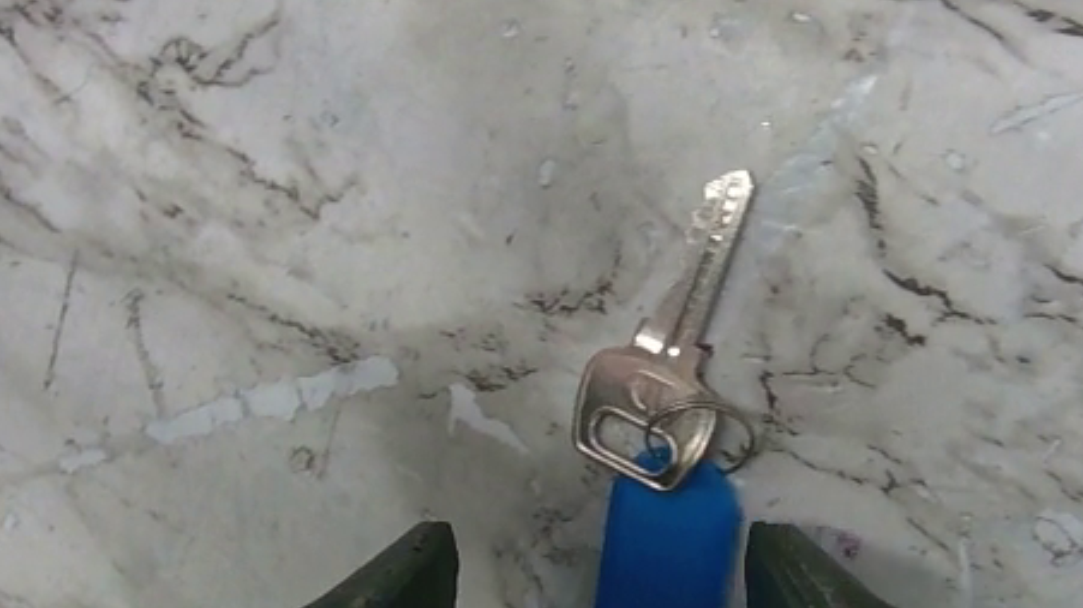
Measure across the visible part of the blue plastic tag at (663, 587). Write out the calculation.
True size ≈ 2.2 cm
Opposite edges: (598, 577), (726, 597)
Apparent size = √((726 - 598)² + (597 - 577)²) = 130 px
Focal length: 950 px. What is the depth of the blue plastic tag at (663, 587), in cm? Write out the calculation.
Depth = focal length · true size / apparent size = 950 · 2.2 / 130 = 16.1 cm
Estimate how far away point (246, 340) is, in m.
0.183
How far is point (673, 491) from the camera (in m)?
0.157
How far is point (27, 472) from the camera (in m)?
0.209
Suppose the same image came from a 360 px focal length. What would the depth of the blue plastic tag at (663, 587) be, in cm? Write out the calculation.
Depth = focal length · true size / apparent size = 360 · 2.2 / 130 = 6.1 cm
